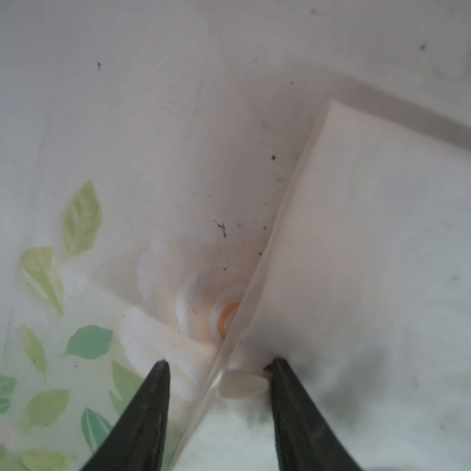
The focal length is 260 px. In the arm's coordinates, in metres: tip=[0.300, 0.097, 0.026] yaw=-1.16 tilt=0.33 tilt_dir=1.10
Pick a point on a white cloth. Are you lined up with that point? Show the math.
White cloth: at (426, 298)
Spot straight below the gripper: (220, 380)
Gap right in the image ≈ 0.062 m
Gap up in the image ≈ 0.034 m
Image right, in the arm's axes = (cos(yaw), sin(yaw)) = (cos(-1.16), sin(-1.16)) = (0.399, -0.917)
Image up, in the arm's axes = (-sin(yaw), cos(yaw)) = (0.917, 0.399)
Move = gap right × image right + gap up × image up = 0.062 × (0.399, -0.917) + 0.034 × (0.917, 0.399) = (0.056, -0.043) m
New position = tip + move = (0.300, 0.097) + (0.056, -0.043) = (0.356, 0.054) m
Distance to move = √(0.056² + (-0.043)²) = 0.071 m
Lined up (within 0.02 m)? 0.071 ≥ 0.02, so no
